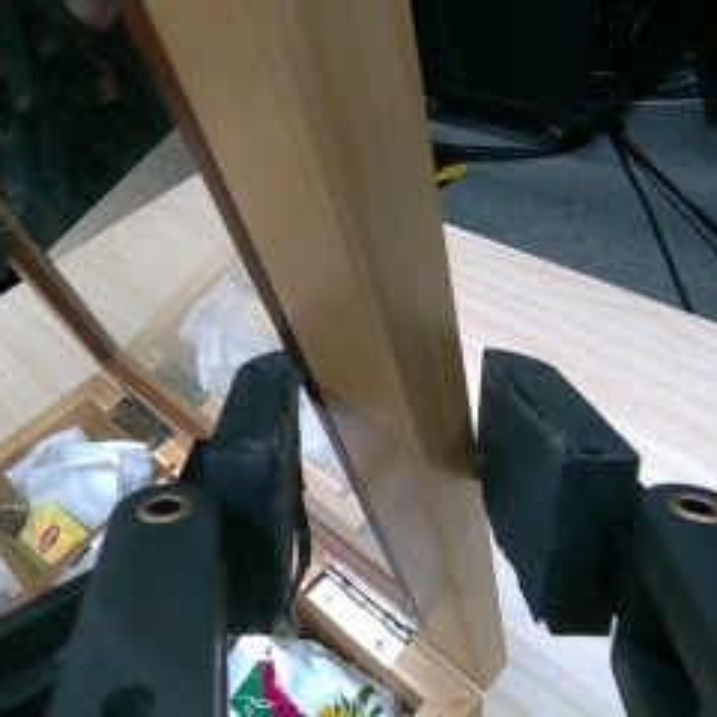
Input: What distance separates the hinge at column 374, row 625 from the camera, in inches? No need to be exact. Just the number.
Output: 9
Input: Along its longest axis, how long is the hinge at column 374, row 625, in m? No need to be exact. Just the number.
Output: 0.04
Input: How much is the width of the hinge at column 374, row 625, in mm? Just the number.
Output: 16
